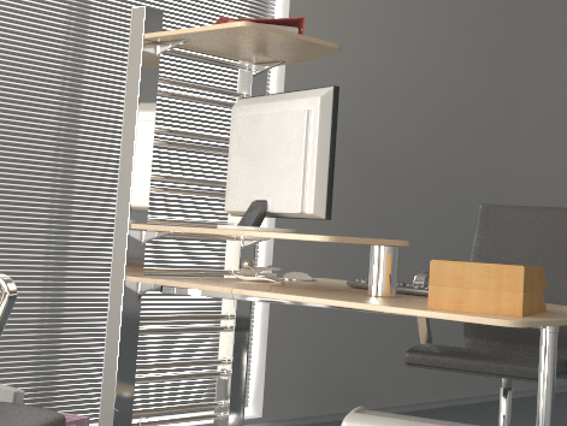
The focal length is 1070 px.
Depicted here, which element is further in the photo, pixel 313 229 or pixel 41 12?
pixel 313 229

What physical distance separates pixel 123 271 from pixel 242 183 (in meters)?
0.45

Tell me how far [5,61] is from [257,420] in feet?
6.47

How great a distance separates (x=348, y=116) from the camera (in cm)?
528

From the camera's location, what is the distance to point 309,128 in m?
2.98

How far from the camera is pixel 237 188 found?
327 cm

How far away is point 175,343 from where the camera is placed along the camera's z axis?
4635mm

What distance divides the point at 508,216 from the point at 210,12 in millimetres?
1653

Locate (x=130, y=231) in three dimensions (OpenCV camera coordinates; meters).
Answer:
(-0.47, 0.06, 3.30)

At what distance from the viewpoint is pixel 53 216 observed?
4.18m

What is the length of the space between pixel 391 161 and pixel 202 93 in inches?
49.8

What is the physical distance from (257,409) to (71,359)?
103 cm

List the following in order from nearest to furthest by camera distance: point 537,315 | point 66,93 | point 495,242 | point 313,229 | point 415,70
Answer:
point 537,315 → point 495,242 → point 66,93 → point 313,229 → point 415,70

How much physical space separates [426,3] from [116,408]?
3.23m

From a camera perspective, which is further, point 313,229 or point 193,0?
point 313,229

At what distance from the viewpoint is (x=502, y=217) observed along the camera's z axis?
3.97 m

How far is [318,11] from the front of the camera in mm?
5096

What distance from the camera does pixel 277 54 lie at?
3.41 meters

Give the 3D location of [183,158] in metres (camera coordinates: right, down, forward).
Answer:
(-0.43, -0.24, 4.63)

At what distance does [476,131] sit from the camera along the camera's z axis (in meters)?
6.06

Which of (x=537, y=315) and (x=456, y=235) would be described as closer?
(x=537, y=315)

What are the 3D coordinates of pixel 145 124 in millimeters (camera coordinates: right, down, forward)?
(-428, -275, 3320)

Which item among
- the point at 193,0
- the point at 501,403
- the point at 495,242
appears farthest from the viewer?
the point at 193,0
